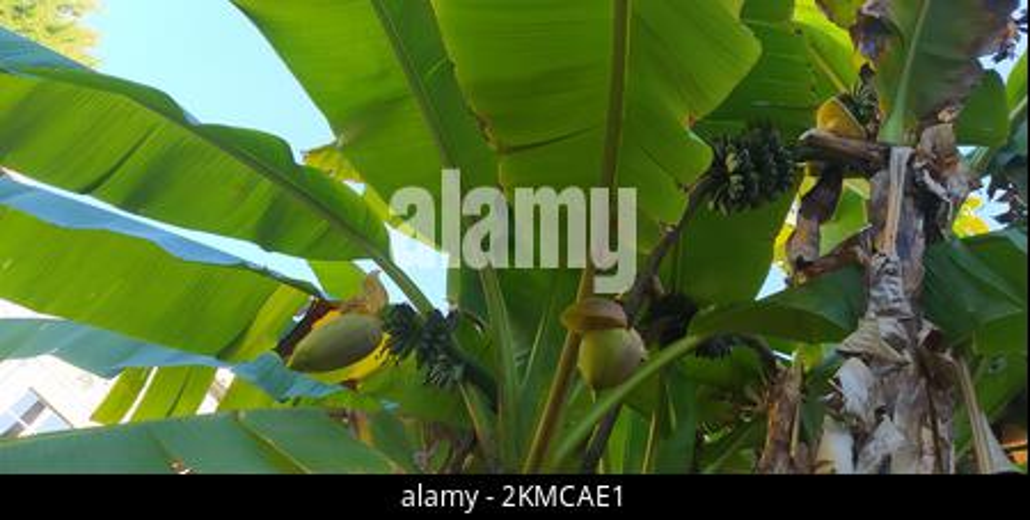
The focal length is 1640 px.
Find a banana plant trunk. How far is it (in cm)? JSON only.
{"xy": [889, 331], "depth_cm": 341.0}
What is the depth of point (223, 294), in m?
4.862
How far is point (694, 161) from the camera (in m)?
4.111
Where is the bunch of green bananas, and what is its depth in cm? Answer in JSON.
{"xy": [751, 170], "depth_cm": 410.7}
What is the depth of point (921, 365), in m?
3.462
